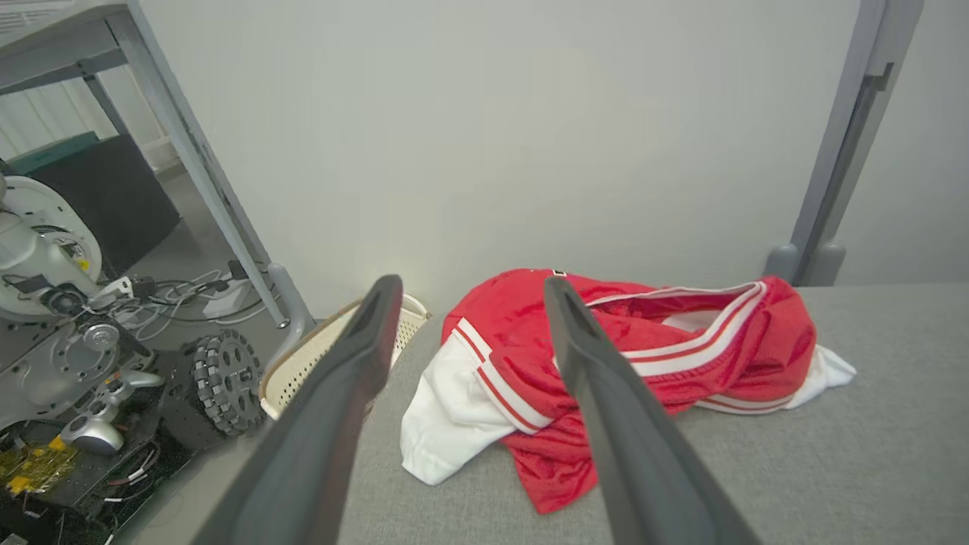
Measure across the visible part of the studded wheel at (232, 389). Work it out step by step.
True size ~ 18.7 cm
Endpoints: (218, 333), (242, 430)
Size in the image = sqrt((242 - 218)**2 + (430 - 333)**2) = 100 px
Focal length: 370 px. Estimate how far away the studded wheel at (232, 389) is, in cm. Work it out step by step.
Depth = focal length * true size / size in the image = 370 * 18.7 / 100 = 69.2 cm
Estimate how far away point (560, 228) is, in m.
0.643
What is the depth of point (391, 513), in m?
0.239
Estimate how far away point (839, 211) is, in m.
0.535
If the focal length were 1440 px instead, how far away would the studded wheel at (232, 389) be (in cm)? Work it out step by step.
Depth = focal length * true size / size in the image = 1440 * 18.7 / 100 = 269.3 cm
